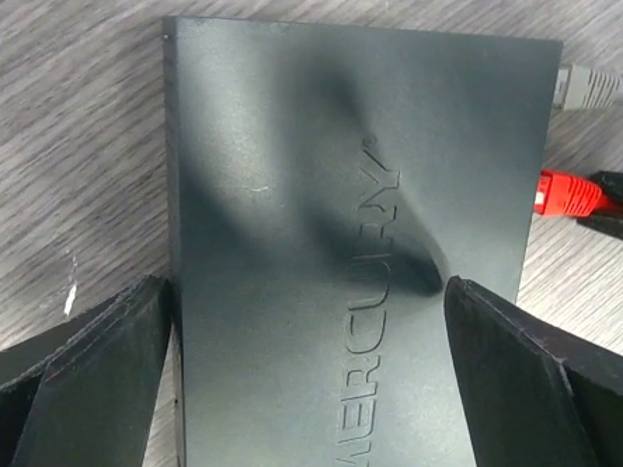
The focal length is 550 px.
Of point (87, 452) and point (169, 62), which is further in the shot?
point (169, 62)

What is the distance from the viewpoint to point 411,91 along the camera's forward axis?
0.425ft

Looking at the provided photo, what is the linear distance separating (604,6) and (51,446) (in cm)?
18.7

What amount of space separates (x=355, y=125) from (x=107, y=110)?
0.06 metres

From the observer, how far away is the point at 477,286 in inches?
5.14

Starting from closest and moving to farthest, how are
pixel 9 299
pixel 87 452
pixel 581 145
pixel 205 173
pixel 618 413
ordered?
pixel 618 413
pixel 87 452
pixel 205 173
pixel 9 299
pixel 581 145

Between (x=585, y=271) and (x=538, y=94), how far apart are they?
9.6 cm

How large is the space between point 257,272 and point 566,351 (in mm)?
71

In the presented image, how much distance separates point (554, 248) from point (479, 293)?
0.09 meters

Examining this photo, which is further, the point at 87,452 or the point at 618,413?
the point at 87,452

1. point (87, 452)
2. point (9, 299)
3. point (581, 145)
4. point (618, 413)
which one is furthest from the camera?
point (581, 145)

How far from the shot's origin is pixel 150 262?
151 mm

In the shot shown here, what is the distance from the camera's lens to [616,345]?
0.754 ft

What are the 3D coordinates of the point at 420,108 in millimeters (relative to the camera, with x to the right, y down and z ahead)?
(26, -30, 132)

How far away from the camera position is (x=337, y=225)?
0.445 ft

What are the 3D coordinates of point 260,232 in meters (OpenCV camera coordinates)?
(-0.012, 0.000, 0.130)

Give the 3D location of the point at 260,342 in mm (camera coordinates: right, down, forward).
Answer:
(-13, 28, 141)

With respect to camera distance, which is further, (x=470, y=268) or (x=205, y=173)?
(x=470, y=268)

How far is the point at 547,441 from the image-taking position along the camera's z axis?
8.4cm

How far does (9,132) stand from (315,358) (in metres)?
0.09

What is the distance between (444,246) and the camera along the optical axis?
5.82 inches

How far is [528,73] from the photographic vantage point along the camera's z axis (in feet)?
0.45

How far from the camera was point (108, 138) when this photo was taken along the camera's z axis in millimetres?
136
